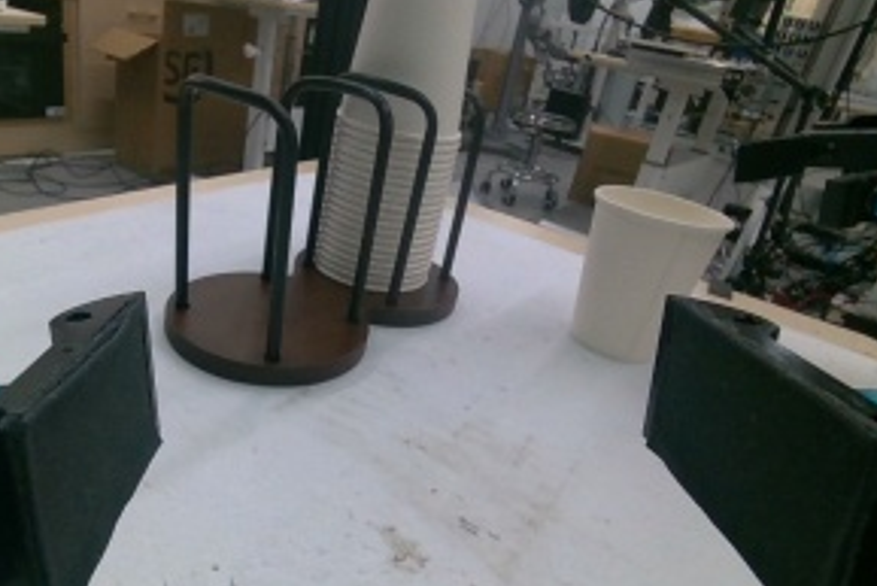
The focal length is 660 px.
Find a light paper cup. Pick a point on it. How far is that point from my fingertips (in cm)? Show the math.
Where the fingertips would meet: pixel (399, 368), depth ≈ 11.4 cm
Light paper cup: pixel (656, 235), depth ≈ 35.8 cm
Ahead = object depth − fingertip depth = 35.8 − 11.4 = 24.4 cm
Right of the fingertips ≈ 16.1 cm
Down from the fingertips ≈ -5.6 cm
Straight-line distance = √(ahead² + right² + down²) = √(24.4² + 16.1² + (-5.6)²) = 29.8 cm
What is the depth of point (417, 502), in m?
0.26
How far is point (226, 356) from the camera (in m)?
0.31
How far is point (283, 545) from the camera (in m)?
0.23
